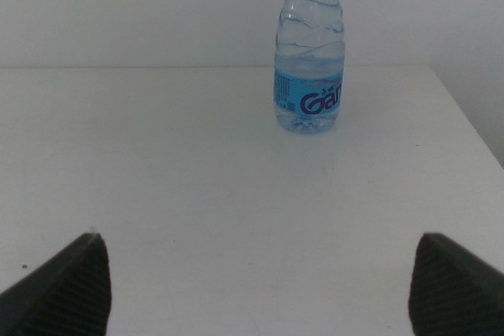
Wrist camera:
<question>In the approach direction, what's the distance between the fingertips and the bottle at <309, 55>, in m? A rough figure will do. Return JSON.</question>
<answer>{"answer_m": 0.34}</answer>
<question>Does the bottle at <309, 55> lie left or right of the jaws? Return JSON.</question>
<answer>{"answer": "right"}</answer>
